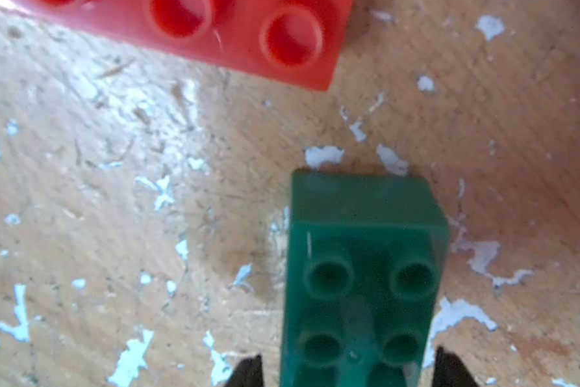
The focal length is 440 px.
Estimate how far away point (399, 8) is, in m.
0.087
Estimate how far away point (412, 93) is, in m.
0.094
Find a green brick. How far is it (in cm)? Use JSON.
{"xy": [368, 231], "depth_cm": 8.2}
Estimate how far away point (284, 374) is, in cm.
9.0
